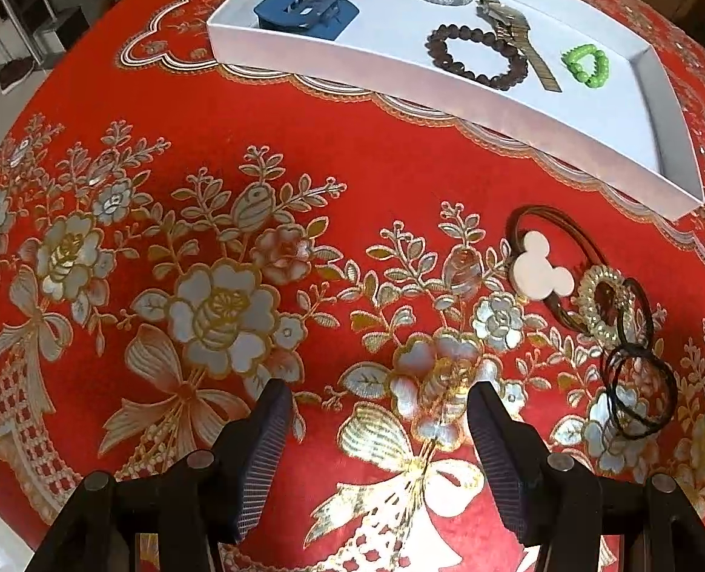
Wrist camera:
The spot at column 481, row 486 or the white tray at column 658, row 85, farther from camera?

The white tray at column 658, row 85

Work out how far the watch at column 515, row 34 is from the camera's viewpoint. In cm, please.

21.9 cm

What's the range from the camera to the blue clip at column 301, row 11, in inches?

7.9 in

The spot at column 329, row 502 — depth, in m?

0.136 m

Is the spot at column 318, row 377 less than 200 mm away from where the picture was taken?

Yes

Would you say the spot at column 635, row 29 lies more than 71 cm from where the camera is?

No

